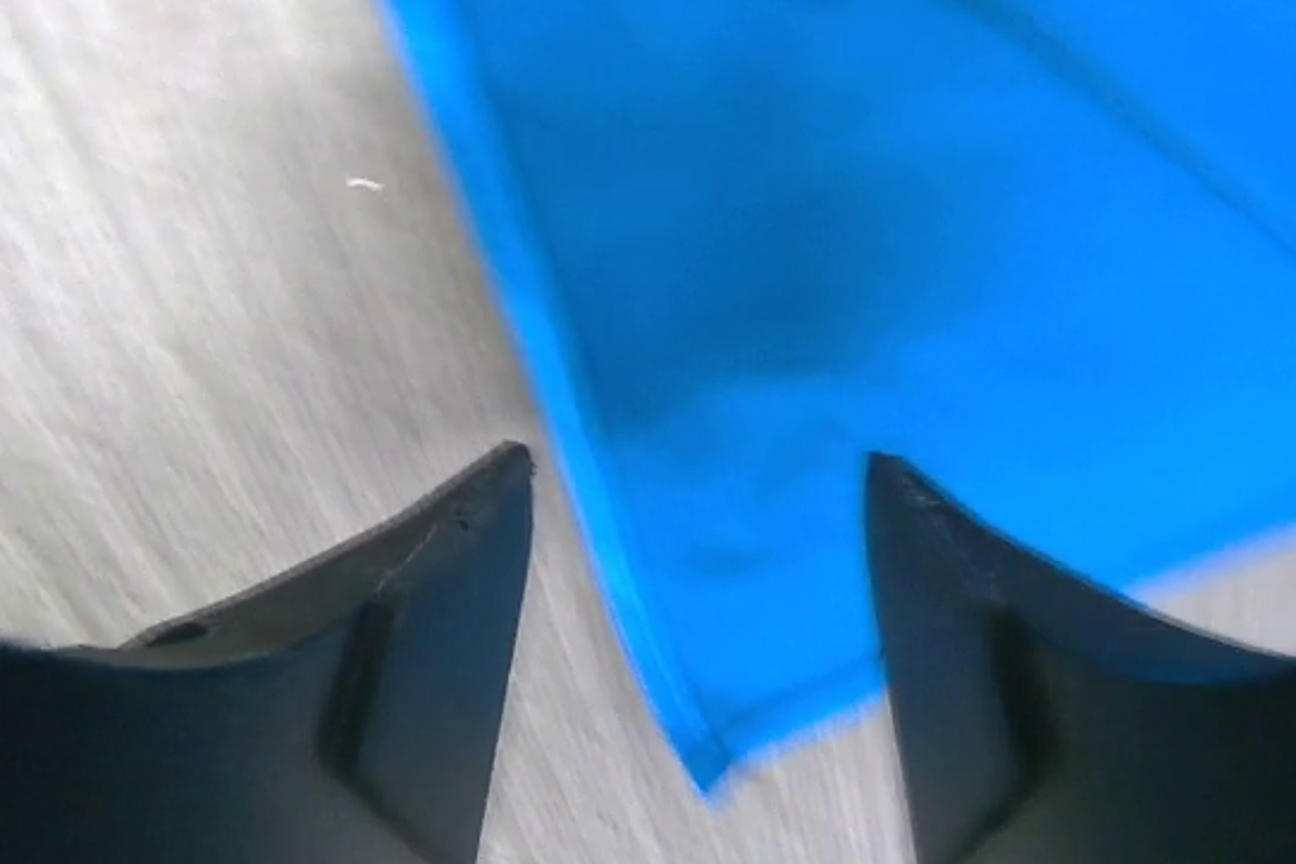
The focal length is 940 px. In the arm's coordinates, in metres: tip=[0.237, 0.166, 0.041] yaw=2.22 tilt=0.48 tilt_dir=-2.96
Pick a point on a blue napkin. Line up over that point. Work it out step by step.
Blue napkin: pixel (1008, 139)
Where the gripper would land: (661, 388)
Error right in the picture ≈ 0.065 m
Error up in the picture ≈ 0.044 m
Picture right, in the arm's axes = (cos(yaw), sin(yaw)) = (cos(2.22), sin(2.22)) = (-0.605, 0.797)
Picture up, in the arm's axes = (-sin(yaw), cos(yaw)) = (-0.797, -0.605)
Move = error right · picture right + error up · picture up = 0.065 · (-0.605, 0.797) + 0.044 · (-0.797, -0.605) = (-0.074, 0.025) m
New position = tip + move = (0.237, 0.166) + (-0.074, 0.025) = (0.163, 0.191) m
Length of the move = √((-0.074)² + 0.025²) = 0.078 m
Lined up before moving (within 0.02 m)? 0.078 ≥ 0.02, so no
